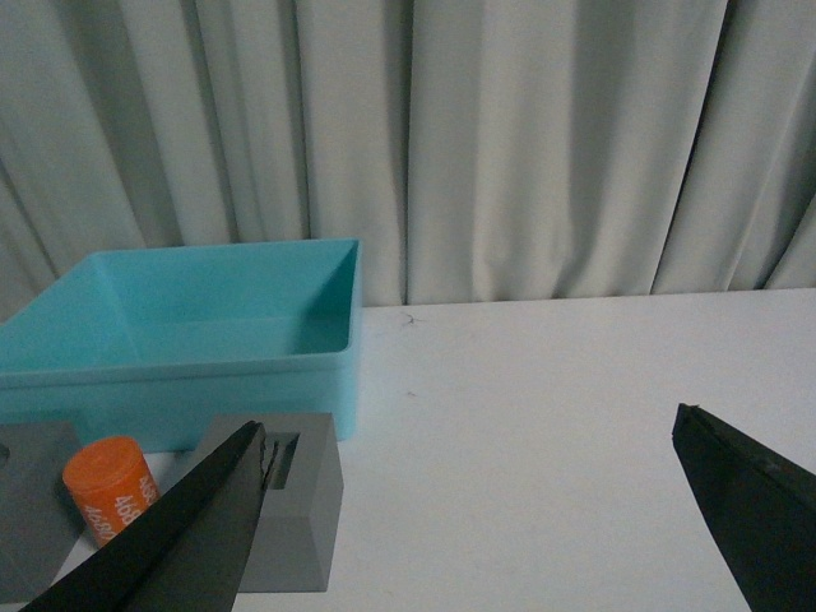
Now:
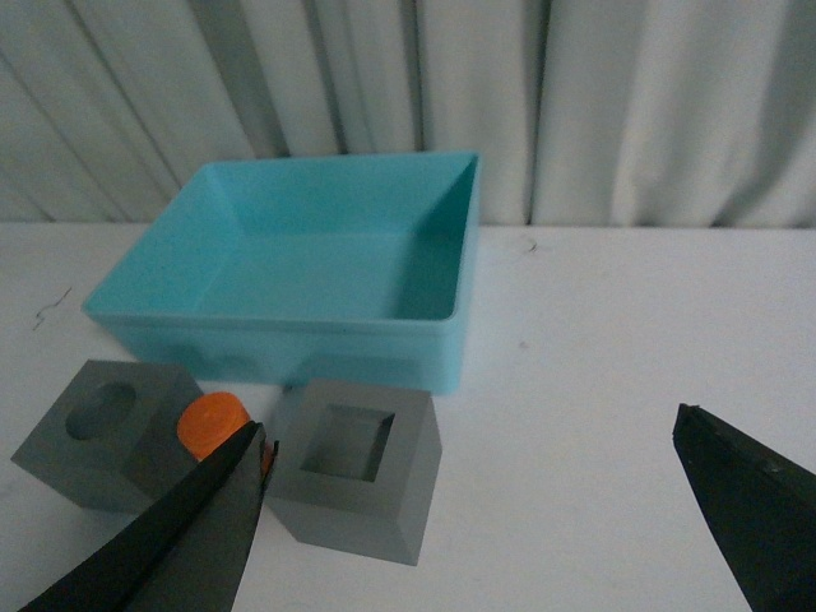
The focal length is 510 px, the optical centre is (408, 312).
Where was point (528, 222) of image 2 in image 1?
[405, 302]
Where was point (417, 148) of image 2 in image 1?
[305, 238]
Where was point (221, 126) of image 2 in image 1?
[114, 217]
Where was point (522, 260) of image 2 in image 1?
[402, 331]
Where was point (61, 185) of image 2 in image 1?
out of view
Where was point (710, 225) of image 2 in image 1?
[550, 297]
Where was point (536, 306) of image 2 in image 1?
[418, 364]
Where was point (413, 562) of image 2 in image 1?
[323, 587]
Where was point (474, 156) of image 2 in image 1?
[356, 242]
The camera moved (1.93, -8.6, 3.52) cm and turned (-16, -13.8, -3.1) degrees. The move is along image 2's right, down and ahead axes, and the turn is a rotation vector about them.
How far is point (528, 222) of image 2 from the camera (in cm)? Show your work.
Match in image 1: (405, 302)
Lens distortion: small
Corrected for the turn = (405, 302) rotated by (16, 13.8, 3.1) degrees = (538, 155)
Disparity in y = 155 − 222 = -67 px
Pixels from centre = 155 − 312 = -157 px
Depth = (focal length × move down − pixels from centre × move ahead) ÷ disparity = (510 × (-8.6) − (-157) × 3.52) ÷ (-67) = (-4386 − (-552.64)) ÷ (-67) = -3833.36 ÷ (-67) = 57.2 cm
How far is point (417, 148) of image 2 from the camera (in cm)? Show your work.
Match in image 1: (305, 238)
Lens distortion: small
Corrected for the turn = (305, 238) rotated by (16, 13.8, 3.1) degrees = (435, 82)
Disparity in y = 82 − 148 = -66 px
Pixels from centre = 82 − 312 = -230 px
Depth = (focal length × move down − pixels from centre × move ahead) ÷ disparity = (510 × (-8.6) − (-230) × 3.52) ÷ (-66) = (-4386 − (-809.6)) ÷ (-66) = -3576.4 ÷ (-66) = 54.2 cm
